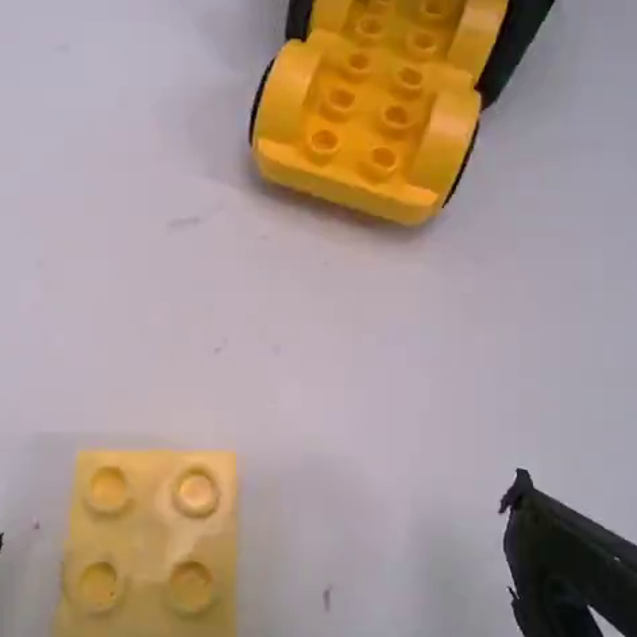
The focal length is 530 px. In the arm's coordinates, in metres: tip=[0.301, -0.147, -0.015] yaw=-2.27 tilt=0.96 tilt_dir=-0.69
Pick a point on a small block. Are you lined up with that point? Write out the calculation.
Small block: at (147, 539)
Where the gripper would land if it went straight down: (252, 538)
Gap right in the image ~ -0.019 m
Gap up in the image ~ -0.003 m
Image right, in the arm's axes = (cos(yaw), sin(yaw)) = (cos(-2.27), sin(-2.27)) = (-0.644, -0.765)
Image up, in the arm's axes = (-sin(yaw), cos(yaw)) = (0.765, -0.644)
Move = gap right * image right + gap up * image up = -0.019 * (-0.644, -0.765) + (-0.003) * (0.765, -0.644) = (0.010, 0.016) m
Target = tip + move = (0.301, -0.147) + (0.010, 0.016) = (0.311, -0.131) m
Length of the move = sqrt(0.010**2 + 0.016**2) = 0.019 m
Lined up (within 0.02 m)? 0.019 < 0.02, so yes
